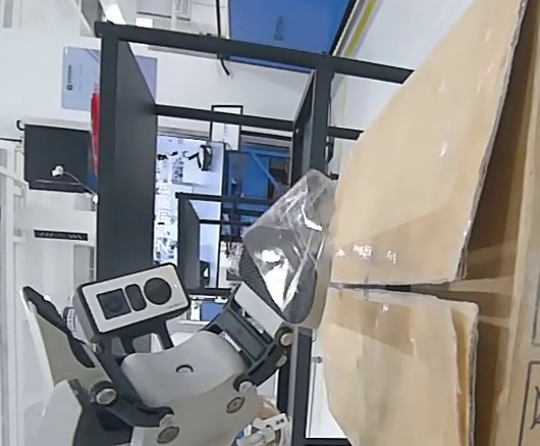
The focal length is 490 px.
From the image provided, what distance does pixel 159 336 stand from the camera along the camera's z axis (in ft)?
1.031

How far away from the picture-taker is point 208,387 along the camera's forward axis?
247 mm

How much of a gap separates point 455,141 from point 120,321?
0.215m

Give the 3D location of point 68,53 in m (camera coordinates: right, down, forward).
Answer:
(-1.426, -1.162, 4.017)

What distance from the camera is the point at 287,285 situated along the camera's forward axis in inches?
9.84

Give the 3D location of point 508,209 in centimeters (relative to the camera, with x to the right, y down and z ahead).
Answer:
(8.2, -0.5, 16.5)

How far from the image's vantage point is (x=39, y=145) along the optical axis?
4.258 meters

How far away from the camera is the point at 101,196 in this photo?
82.6 centimetres

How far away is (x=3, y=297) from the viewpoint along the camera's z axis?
5.414 meters

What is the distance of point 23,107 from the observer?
4077 mm

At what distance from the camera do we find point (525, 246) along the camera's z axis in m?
0.156

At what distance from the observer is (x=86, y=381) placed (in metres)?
0.215

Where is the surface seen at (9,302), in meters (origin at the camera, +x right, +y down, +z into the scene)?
(-2.677, 0.860, 5.414)
